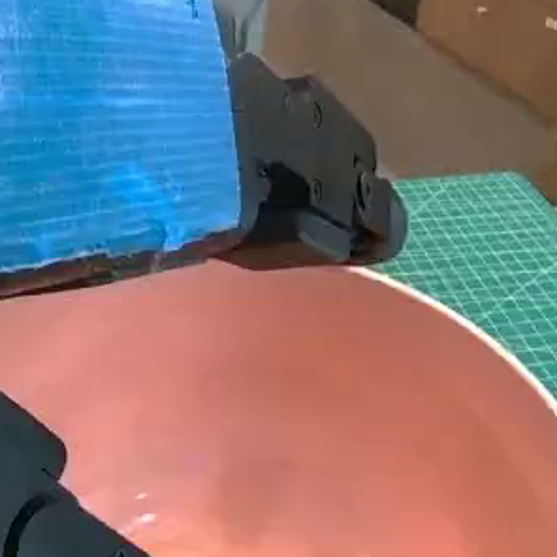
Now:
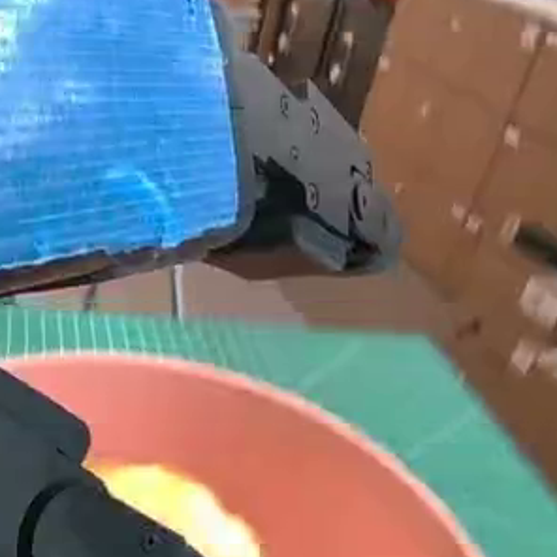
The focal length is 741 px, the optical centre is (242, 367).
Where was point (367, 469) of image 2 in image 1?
[443, 327]
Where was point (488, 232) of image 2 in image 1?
out of view
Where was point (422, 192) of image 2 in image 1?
[510, 8]
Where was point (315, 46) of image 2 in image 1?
out of view
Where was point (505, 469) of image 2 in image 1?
out of view
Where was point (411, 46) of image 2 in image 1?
out of view
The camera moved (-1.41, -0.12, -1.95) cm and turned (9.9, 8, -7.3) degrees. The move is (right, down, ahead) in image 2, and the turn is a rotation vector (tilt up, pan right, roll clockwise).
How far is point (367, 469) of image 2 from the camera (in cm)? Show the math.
In image 1: (443, 327)
Lens distortion: small
Without the rotation = (443, 327) rotated by (-9.9, -8, 7.3) degrees = (332, 474)
Disparity in x = 332 − 367 = -35 px
Pixels from centre = 332 − 242 = 90 px
Depth = (focal length × move right − pixels from centre × move ahead) / disparity = (741 × (-1.41) − 90 × (-1.95)) / (-35) = (-1044.81 − (-175.5)) / (-35) = -869.31 / (-35) = 24.8 cm
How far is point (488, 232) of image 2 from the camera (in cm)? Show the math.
In image 1: out of view, so can't triangulate
Estimated depth ≈ 202.1 cm
